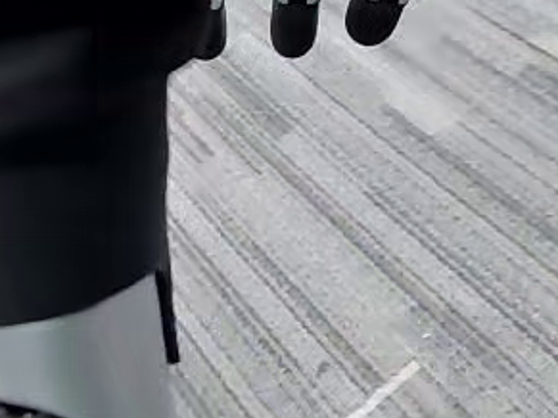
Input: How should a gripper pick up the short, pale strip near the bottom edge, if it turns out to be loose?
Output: Pinch it gently across its width
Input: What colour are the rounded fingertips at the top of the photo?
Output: The rounded fingertips are black.
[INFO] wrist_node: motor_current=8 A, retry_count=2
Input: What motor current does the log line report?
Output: The log line reports a motor current of 8 A.
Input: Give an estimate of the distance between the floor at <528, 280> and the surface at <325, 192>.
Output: 17.9 cm
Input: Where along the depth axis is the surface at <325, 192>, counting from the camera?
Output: 55.3 cm
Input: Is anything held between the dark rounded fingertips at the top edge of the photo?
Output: No, nothing visible
